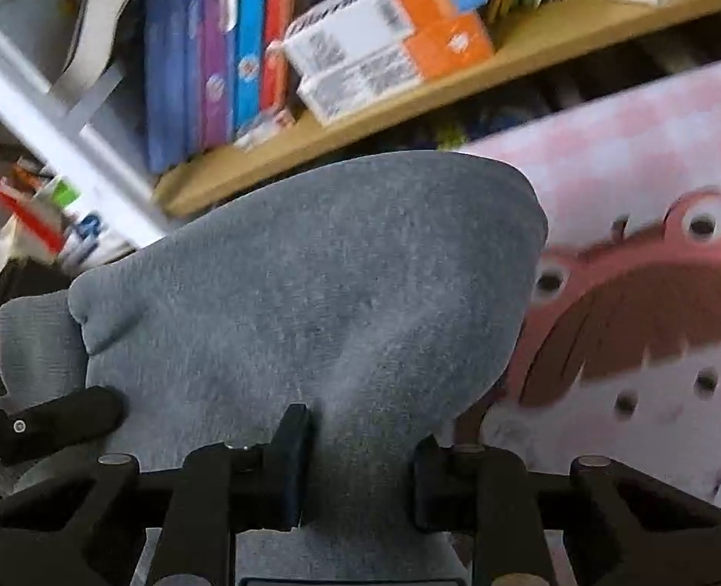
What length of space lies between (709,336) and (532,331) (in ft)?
0.286

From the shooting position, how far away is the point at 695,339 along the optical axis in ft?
0.718

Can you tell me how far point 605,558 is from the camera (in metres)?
0.065

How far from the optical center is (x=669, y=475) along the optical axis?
0.631 feet

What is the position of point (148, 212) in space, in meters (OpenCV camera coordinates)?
(-0.194, -0.073, 0.500)

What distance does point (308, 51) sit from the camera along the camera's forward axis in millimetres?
382

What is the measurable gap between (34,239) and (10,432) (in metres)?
0.586

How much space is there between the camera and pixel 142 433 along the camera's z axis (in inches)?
6.73

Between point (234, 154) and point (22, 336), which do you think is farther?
point (234, 154)

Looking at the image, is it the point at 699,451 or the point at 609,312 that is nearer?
the point at 699,451

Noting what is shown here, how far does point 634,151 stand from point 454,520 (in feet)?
0.935

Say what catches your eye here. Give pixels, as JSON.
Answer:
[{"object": "smooth grey cloth", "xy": [339, 296]}]

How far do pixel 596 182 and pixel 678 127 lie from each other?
6.5 cm

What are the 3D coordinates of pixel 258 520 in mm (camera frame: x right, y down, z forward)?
(-17, 37, 88)

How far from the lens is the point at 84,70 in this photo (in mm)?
422

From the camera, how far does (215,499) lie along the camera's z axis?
75mm

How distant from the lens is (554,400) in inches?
9.54

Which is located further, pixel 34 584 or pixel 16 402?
pixel 16 402
